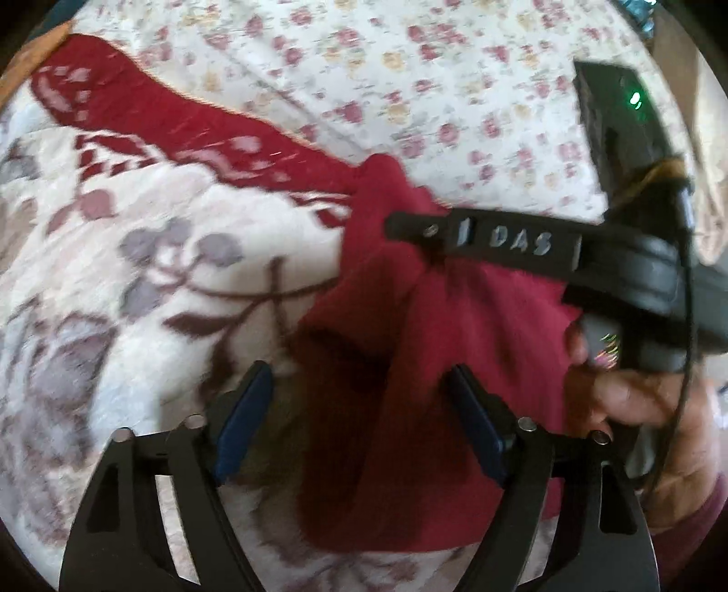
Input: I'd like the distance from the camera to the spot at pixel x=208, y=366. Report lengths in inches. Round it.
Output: Roughly 4 in.
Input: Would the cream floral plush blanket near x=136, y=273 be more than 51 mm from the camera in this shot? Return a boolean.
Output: True
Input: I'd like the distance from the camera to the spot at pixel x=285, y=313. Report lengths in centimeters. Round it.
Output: Maybe 14 cm.
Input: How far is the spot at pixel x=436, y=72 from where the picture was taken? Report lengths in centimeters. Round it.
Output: Somewhere near 23 cm.
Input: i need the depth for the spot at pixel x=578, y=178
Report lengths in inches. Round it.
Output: 12 in, roughly.
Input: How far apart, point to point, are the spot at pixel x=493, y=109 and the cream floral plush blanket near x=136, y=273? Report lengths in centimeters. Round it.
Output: Best guess: 38 cm.
